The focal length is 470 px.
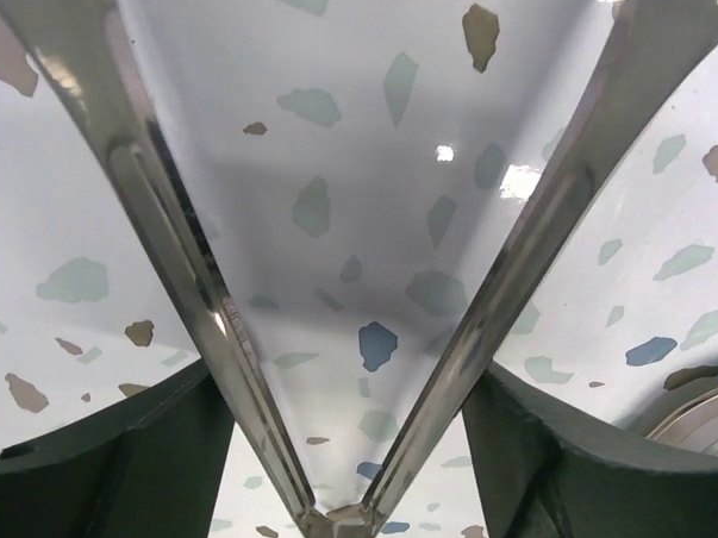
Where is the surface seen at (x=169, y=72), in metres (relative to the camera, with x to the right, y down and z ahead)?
(-0.040, -0.042, 0.100)

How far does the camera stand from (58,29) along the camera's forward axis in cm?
8.8

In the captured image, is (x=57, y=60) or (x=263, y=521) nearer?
(x=57, y=60)

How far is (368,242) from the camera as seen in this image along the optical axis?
0.404ft

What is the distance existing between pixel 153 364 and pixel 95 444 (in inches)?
3.33

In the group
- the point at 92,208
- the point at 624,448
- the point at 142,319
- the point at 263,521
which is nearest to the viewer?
the point at 624,448

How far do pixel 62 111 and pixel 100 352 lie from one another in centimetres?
8.0

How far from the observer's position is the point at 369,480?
19.3 centimetres

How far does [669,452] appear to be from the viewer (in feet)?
0.22

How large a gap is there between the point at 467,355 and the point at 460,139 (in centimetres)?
5.8

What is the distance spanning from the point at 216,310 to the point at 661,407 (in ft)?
0.51

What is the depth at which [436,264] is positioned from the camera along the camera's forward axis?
12.7cm

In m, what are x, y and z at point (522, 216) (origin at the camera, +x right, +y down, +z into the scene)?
(0.041, -0.013, 0.115)

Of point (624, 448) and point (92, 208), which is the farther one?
point (92, 208)

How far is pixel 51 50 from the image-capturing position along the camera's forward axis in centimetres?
8.8

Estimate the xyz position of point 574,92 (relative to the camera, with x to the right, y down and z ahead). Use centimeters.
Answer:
(4.7, -3.8, 9.9)

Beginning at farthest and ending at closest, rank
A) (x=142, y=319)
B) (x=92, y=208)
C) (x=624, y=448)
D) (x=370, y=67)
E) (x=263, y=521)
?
(x=263, y=521), (x=142, y=319), (x=92, y=208), (x=370, y=67), (x=624, y=448)

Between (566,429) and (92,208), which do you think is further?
(92,208)

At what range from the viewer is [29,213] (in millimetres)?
121

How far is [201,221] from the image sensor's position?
0.398 feet

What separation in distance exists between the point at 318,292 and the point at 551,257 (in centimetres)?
6.3

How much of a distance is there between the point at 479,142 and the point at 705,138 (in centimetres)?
5.2

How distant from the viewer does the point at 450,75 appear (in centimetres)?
9.8
